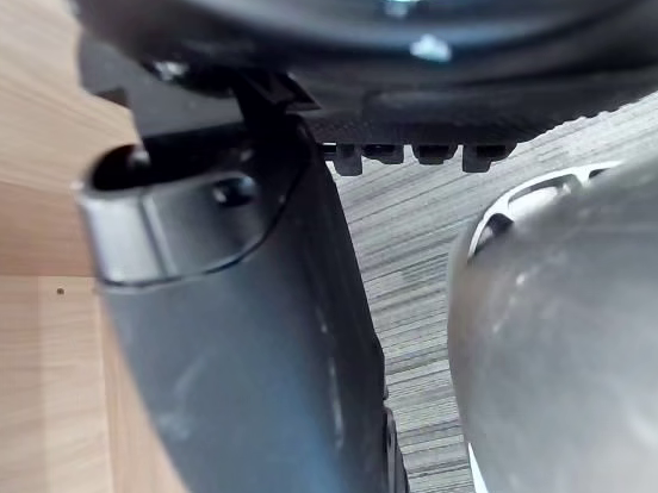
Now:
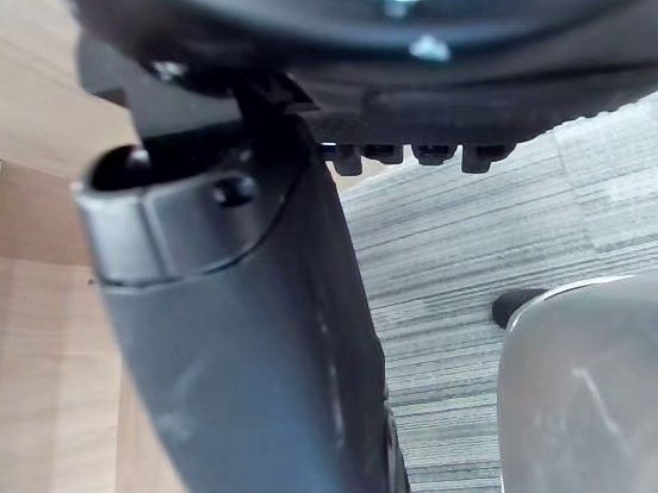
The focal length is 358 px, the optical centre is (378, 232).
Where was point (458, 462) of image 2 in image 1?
[447, 420]
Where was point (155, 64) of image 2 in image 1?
on the gripper
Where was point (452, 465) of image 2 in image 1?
[441, 423]
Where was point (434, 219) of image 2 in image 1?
[404, 192]
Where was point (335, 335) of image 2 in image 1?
on the gripper
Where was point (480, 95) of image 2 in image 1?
on the gripper
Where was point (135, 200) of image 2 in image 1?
on the gripper
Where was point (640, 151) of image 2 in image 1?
hidden
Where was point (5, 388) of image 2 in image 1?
out of view
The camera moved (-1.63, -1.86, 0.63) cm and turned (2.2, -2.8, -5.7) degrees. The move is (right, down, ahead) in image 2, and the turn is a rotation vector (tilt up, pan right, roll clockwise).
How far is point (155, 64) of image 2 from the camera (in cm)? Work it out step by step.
Match in image 1: it moves with the camera, so can't triangulate
Depth: about 4.9 cm
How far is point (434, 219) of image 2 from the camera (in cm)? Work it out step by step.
Match in image 1: (404, 192)
Lens distortion: small
Without the rotation = (404, 192) rotated by (-2.2, 2.8, 5.7) degrees = (425, 209)
Disparity in y = 209 - 219 = -10 px
Pixels from centre = 209 - 232 = -23 px
Depth = (focal length * move down - pixels from centre * move ahead) / disparity = (358 * (-1.86) - (-23) * 0.63) / (-10) = (-665.88 - (-14.49)) / (-10) = -651.39 / (-10) = 65.1 cm
